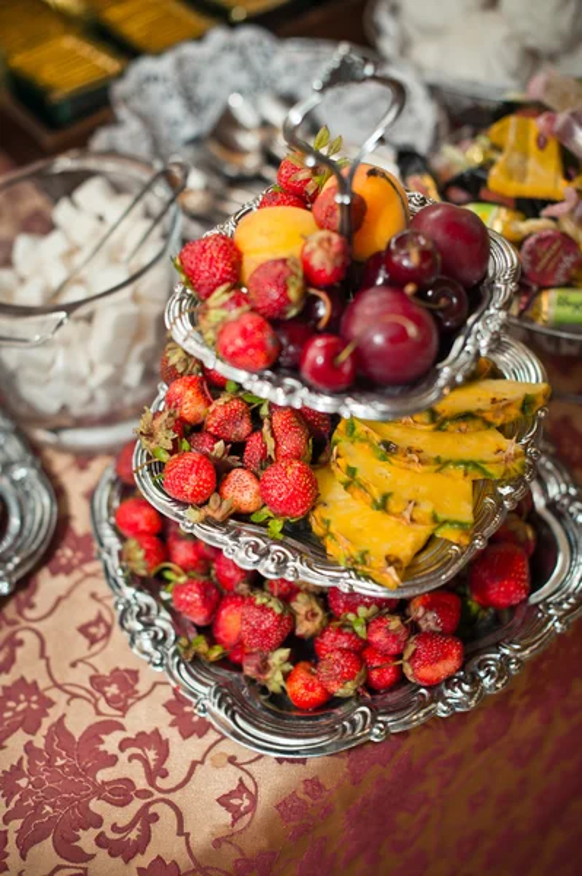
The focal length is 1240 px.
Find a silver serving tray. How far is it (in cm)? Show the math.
Pixel: (312, 552)
Edges: (184, 529), (534, 473)
Size in pixels = sqrt((534 - 184)**2 + (529 - 473)**2) = 354 px
Physical size ~ 20.0 cm
Distance from the camera = focal length * physical size / size in pixels = 1240 * 20.0 / 354 = 70.1 cm
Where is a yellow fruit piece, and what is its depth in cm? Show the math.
Pixel: (363, 533)
Edges: (317, 501), (407, 564)
Size in pixels = sqrt((407 - 317)**2 + (564 - 501)**2) = 110 px
Physical size ~ 6.1 cm
Distance from the camera = focal length * physical size / size in pixels = 1240 * 6.1 / 110 = 68.8 cm
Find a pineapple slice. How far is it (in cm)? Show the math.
Pixel: (442, 450)
Edges: (346, 434), (524, 463)
Size in pixels = sqrt((524 - 346)**2 + (463 - 434)**2) = 180 px
Physical size ~ 10.1 cm
Distance from the camera = focal length * physical size / size in pixels = 1240 * 10.1 / 180 = 69.6 cm
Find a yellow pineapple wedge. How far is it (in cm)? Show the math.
Pixel: (403, 489)
Edges: (331, 456), (471, 521)
Size in pixels = sqrt((471 - 331)**2 + (521 - 456)**2) = 154 px
Physical size ~ 8.6 cm
Distance from the camera = focal length * physical size / size in pixels = 1240 * 8.6 / 154 = 69.2 cm
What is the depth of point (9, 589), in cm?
85.6
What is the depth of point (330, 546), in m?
0.704
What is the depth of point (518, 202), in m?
0.965
